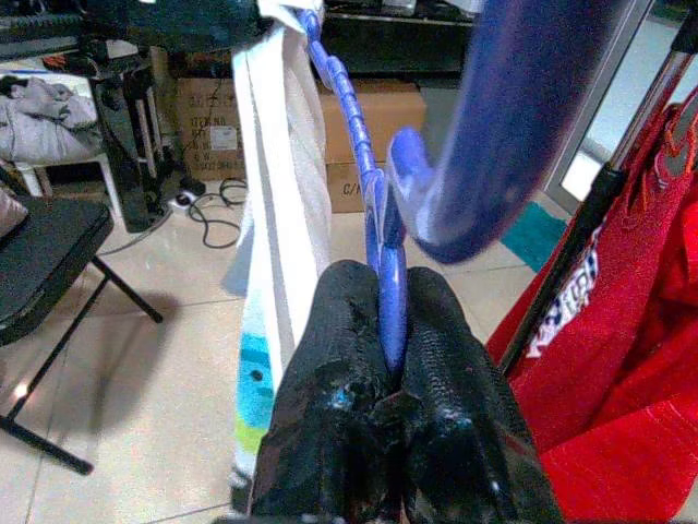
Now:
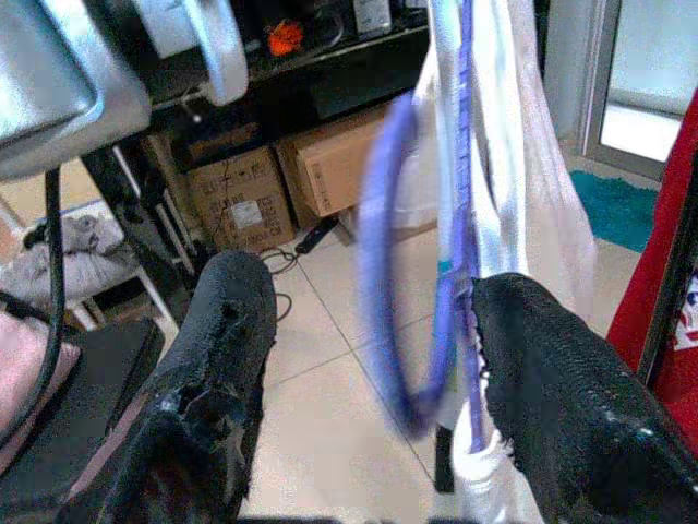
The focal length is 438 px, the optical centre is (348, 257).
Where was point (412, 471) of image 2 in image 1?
hidden
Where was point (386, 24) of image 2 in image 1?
[410, 6]
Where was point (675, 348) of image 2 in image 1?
[527, 356]
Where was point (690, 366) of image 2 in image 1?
[533, 370]
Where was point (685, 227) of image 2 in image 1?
[560, 265]
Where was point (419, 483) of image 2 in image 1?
hidden
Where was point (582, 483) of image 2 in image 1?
on the gripper
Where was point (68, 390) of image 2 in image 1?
[6, 244]
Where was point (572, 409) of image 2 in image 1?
on the gripper
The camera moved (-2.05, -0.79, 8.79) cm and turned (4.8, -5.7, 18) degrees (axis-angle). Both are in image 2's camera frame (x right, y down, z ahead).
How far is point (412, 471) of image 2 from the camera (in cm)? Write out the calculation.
Match in image 1: hidden, so can't triangulate
Depth by eye ≈ 88.2 cm
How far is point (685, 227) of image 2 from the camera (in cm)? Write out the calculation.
Match in image 1: (560, 265)
Lens distortion: small
Without the rotation = (560, 265) rotated by (-4.8, 5.7, -18) degrees = (613, 226)
Shift in x = 613 − 685 = -72 px
Pixels from centre = 613 − 348 = 265 px
Depth = (focal length × move right − pixels from centre × move ahead) ÷ shift = (438 × (-2.05) − 265 × 8.79) ÷ (-72) = (-897.9 − 2329.35) ÷ (-72) = -3227.25 ÷ (-72) = 44.8 cm
